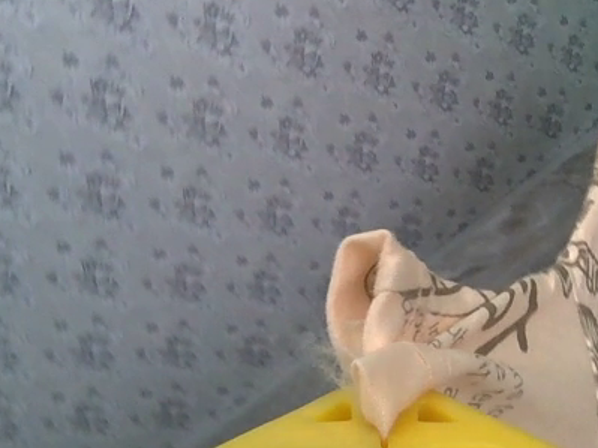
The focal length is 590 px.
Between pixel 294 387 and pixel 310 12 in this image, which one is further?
pixel 294 387

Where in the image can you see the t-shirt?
(403, 342)

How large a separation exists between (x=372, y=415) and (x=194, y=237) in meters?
0.549

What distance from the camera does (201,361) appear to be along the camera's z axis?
0.685 m

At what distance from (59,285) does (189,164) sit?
16.8 centimetres

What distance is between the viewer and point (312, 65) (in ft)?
1.885

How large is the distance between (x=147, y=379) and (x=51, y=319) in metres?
0.127

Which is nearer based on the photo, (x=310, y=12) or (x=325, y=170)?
(x=310, y=12)

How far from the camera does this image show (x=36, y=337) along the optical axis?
0.606 meters

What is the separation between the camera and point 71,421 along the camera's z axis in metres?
0.661

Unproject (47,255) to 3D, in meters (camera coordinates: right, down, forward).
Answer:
(-0.230, 0.028, 0.573)

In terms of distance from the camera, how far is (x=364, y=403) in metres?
0.081

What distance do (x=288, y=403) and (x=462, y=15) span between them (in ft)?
1.525

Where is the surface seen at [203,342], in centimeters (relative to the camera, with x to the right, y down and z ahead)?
(-10.4, 13.0, 67.4)

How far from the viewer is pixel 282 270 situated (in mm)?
667

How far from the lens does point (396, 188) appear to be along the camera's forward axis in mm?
672

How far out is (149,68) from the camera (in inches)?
20.80
